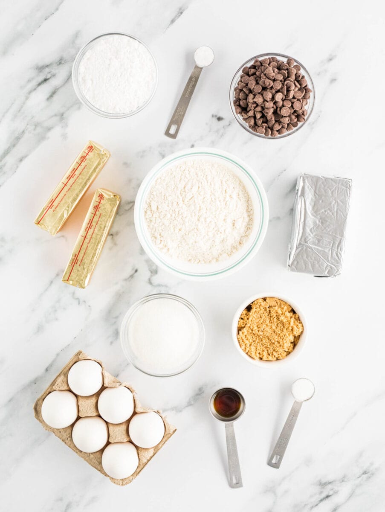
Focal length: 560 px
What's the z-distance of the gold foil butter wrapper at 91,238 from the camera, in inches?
About 26.3 inches.
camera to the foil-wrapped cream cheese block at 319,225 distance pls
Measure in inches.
About 26.1 inches.
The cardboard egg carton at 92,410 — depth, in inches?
About 25.8 inches.
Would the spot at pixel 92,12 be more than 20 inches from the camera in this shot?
Yes.
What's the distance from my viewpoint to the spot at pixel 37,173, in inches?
About 27.2 inches.
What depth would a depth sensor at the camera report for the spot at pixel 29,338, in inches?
About 27.5 inches.
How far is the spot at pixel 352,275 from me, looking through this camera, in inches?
About 27.7 inches.
